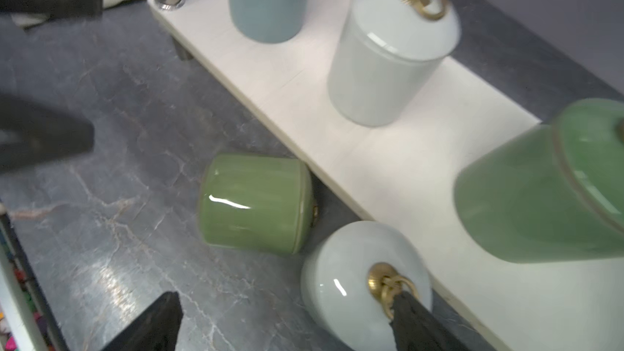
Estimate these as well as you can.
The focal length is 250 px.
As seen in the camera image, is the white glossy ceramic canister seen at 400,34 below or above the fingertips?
Above.
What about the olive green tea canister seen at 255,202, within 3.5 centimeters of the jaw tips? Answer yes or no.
No.
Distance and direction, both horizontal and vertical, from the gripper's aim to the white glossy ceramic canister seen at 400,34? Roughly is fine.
7 centimeters right, then 9 centimeters up.
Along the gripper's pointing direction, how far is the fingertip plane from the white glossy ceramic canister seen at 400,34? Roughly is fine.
11 centimeters.
